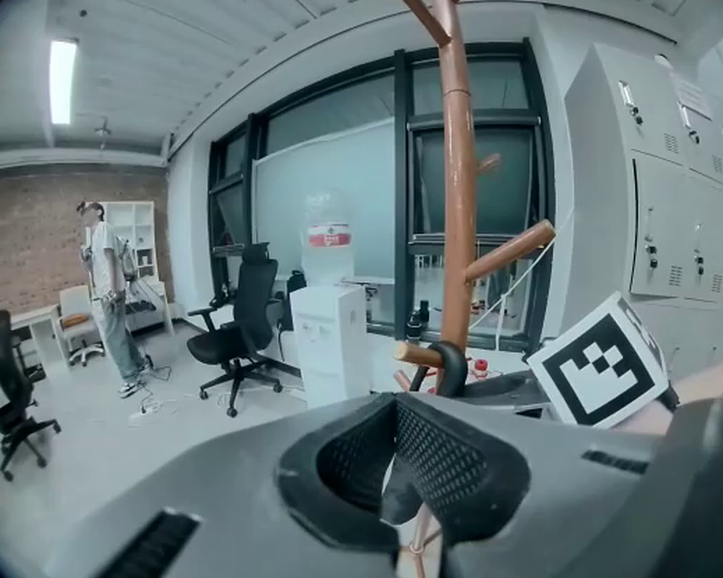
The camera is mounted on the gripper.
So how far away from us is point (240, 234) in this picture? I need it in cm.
240.3 centimeters or so.
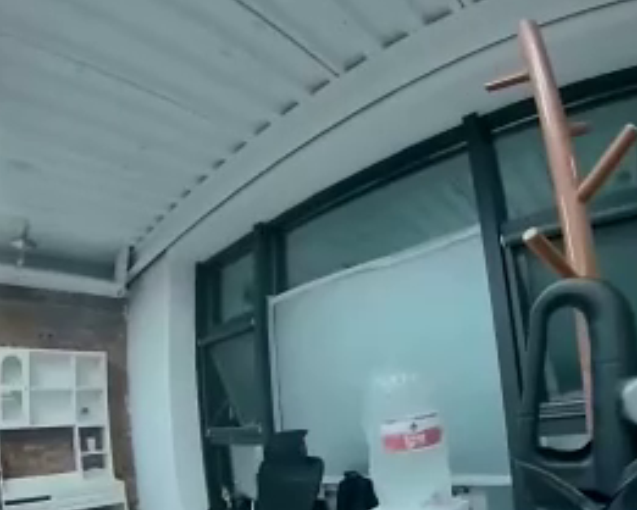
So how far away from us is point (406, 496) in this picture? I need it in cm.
96.7 centimeters or so.
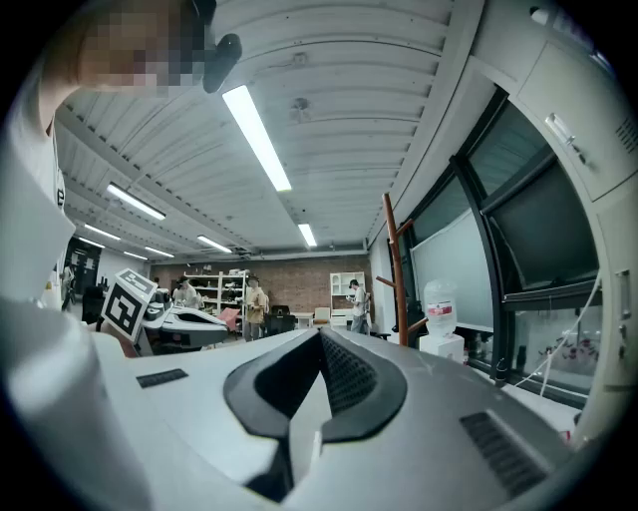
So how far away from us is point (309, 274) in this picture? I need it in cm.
482.3 centimeters or so.
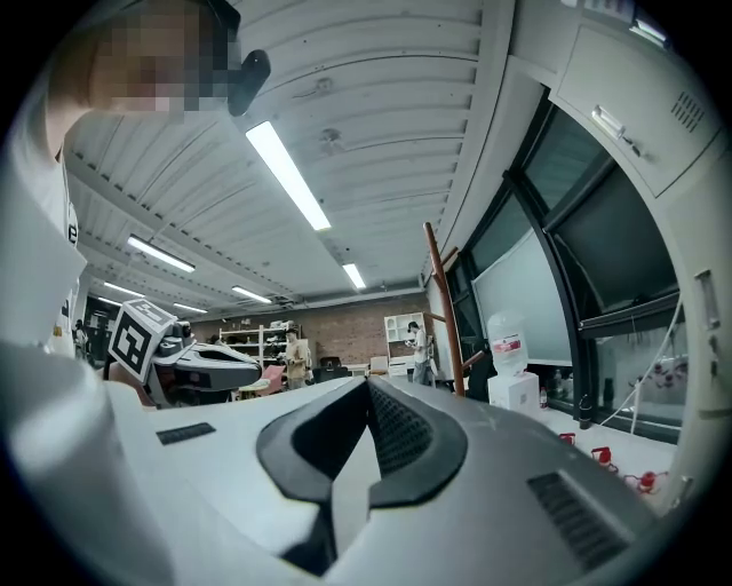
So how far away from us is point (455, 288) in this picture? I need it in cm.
358.6 centimeters or so.
